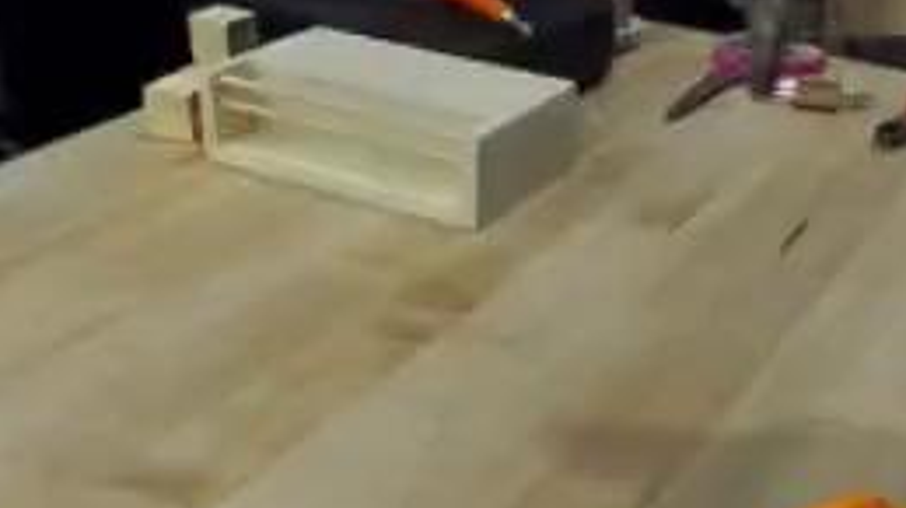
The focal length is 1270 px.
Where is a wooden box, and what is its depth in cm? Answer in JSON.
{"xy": [418, 131], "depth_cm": 68.7}
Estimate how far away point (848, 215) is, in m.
0.721
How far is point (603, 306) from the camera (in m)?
0.615
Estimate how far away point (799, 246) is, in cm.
68.5
